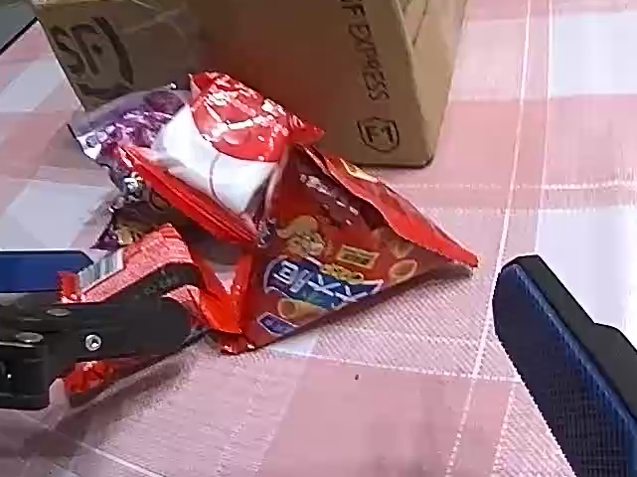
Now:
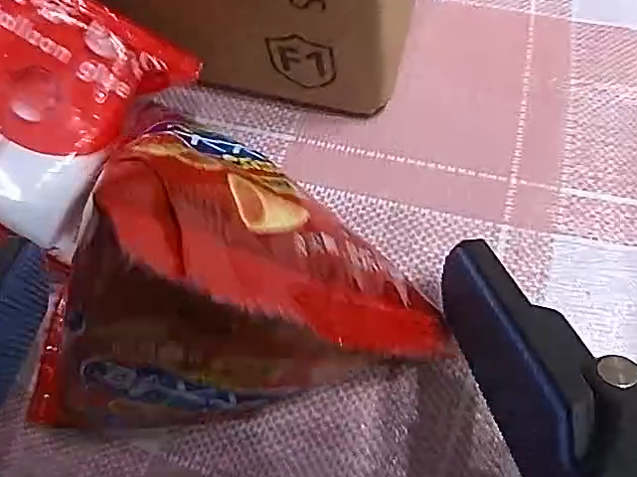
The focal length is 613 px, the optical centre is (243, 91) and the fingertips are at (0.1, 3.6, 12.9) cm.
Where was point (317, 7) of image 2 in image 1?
[384, 97]
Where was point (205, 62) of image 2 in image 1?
[325, 132]
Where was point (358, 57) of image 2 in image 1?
[411, 129]
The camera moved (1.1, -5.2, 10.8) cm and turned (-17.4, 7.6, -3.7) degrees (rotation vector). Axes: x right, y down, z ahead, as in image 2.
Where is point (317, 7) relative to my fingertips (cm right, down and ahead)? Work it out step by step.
Match in image 1: (384, 97)
Lens distortion: small
Without the rotation = (384, 97) rotated by (17.4, -7.6, 3.7) degrees = (309, -86)
Disparity in y = -86 − 7 = -93 px
Pixels from centre = -86 − 91 = -177 px
Depth = (focal length × move down − pixels from centre × move ahead) ÷ disparity = (613 × (-5.2) − (-177) × 10.8) ÷ (-93) = (-3187.6 − (-1911.6)) ÷ (-93) = -1276 ÷ (-93) = 13.7 cm
Right of the camera = (x − centre x) × depth ÷ focal length = (317 − 243) × 13.7 ÷ 613 = 1.7 cm
Down from the camera = (y − centre y) × depth ÷ focal length = (7 − 91) × 13.7 ÷ 613 = -1.9 cm
From the fingertips = (right, down, depth) − fingertips = (1.7, -1.9, 13.7) − (0.1, 3.6, 12.9) = (1.6, -5.5, 0.8) cm
Is that point where the fingertips would close? no
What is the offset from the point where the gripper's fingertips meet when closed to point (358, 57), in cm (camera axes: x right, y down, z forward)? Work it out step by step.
Match in image 1: (411, 129)
Lens distortion: small
Without the rotation = (411, 129) rotated by (17.4, -7.6, 3.7) degrees = (332, -50)
Disparity in y = -50 − 57 = -107 px
Pixels from centre = -50 − 91 = -141 px
Depth = (focal length × move down − pixels from centre × move ahead) ÷ disparity = (613 × (-5.2) − (-141) × 10.8) ÷ (-107) = (-3187.6 − (-1522.8)) ÷ (-107) = -1664.8 ÷ (-107) = 15.6 cm
Right of the camera = (x − centre x) × depth ÷ focal length = (358 − 243) × 15.6 ÷ 613 = 2.9 cm
Down from the camera = (y − centre y) × depth ÷ focal length = (57 − 91) × 15.6 ÷ 613 = -0.9 cm
From the fingertips = (right, down, depth) − fingertips = (2.9, -0.9, 15.6) − (0.1, 3.6, 12.9) = (2.8, -4.5, 2.7) cm
Is that point where the fingertips would close? no
